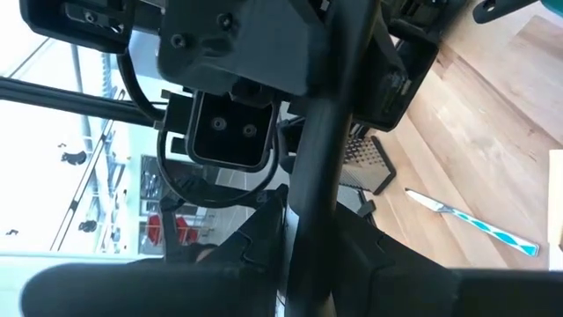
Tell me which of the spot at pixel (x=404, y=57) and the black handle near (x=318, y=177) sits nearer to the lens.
black handle near (x=318, y=177)

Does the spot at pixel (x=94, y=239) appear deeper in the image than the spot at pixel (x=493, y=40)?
Yes.

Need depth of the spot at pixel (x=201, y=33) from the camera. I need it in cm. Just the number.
10.0

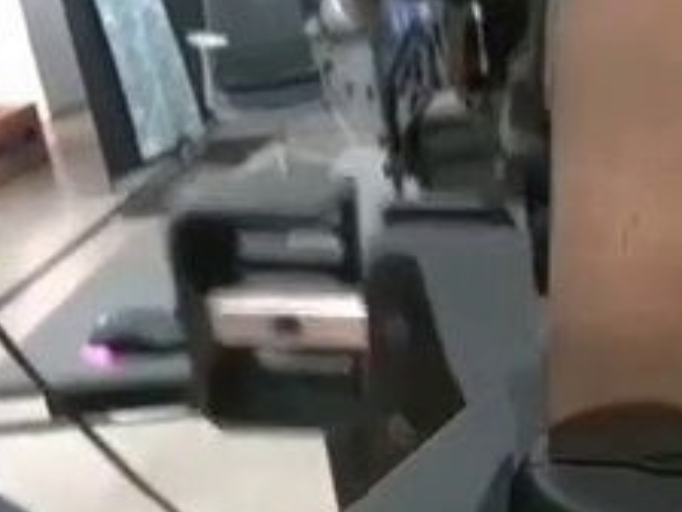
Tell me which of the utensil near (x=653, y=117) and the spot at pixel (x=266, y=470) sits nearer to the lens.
utensil near (x=653, y=117)

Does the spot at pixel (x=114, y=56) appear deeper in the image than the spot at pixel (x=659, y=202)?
Yes.

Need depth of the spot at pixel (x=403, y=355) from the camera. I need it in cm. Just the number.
18.2

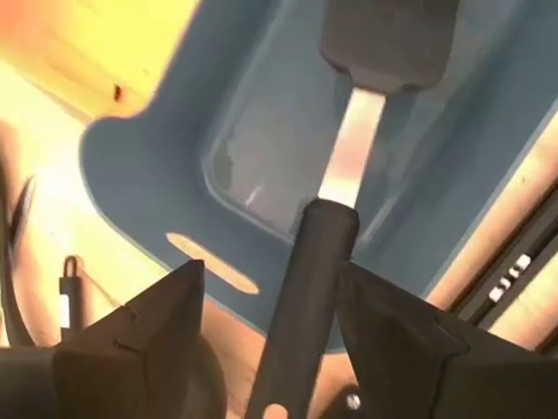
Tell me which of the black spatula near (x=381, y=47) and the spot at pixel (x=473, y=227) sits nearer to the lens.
spot at pixel (x=473, y=227)

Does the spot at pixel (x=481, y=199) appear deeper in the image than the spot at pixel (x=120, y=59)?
No.

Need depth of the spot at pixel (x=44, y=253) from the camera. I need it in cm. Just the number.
33.5

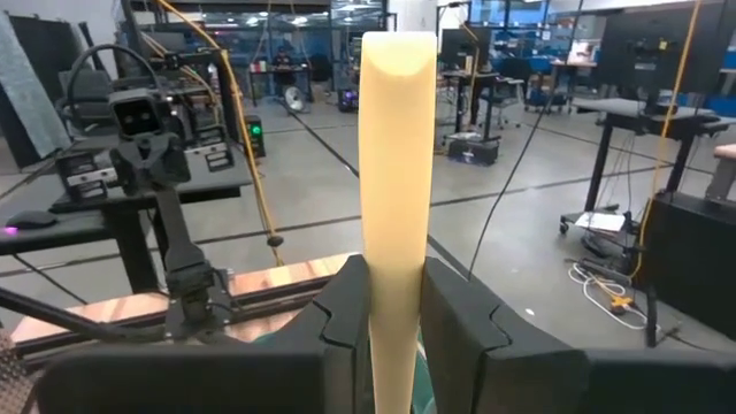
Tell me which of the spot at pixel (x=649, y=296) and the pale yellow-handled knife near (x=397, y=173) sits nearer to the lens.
pale yellow-handled knife near (x=397, y=173)

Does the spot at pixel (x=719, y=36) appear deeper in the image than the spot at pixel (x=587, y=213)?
No.

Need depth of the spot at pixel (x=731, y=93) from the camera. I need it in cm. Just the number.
401.5

